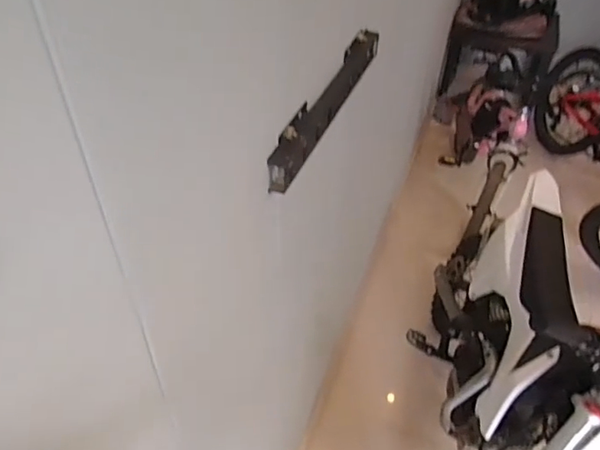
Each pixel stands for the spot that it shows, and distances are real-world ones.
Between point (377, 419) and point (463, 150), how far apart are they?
4.934 ft

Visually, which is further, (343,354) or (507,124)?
(507,124)

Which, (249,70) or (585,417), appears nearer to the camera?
(249,70)

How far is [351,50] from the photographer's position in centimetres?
87.5

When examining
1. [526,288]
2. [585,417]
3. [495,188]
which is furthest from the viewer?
[495,188]

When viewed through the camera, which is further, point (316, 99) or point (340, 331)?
point (340, 331)

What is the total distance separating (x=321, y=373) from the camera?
1.585m

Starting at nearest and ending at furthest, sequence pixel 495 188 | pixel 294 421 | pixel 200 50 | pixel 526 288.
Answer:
pixel 200 50 → pixel 526 288 → pixel 294 421 → pixel 495 188

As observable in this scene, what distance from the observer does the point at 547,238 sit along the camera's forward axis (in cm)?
136.5

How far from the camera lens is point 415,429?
155.4 cm

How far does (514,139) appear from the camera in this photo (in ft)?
6.660

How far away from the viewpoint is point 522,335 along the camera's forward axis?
112.3 centimetres

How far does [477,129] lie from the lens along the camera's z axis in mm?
2533

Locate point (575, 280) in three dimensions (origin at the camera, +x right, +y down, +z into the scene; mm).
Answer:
(1116, 226, 2137)

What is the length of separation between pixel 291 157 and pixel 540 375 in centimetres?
71.3

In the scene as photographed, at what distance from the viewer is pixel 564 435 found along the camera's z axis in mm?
931

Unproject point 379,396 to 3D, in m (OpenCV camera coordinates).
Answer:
(0.242, 0.525, 1.563)

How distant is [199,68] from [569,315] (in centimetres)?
101.8

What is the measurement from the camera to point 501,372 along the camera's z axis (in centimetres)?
112.8

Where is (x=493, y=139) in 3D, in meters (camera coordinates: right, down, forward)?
(0.885, -0.393, 2.390)

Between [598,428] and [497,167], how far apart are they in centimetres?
135.1

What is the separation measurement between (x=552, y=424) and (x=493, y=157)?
1.278m

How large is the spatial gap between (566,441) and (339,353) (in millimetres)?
802
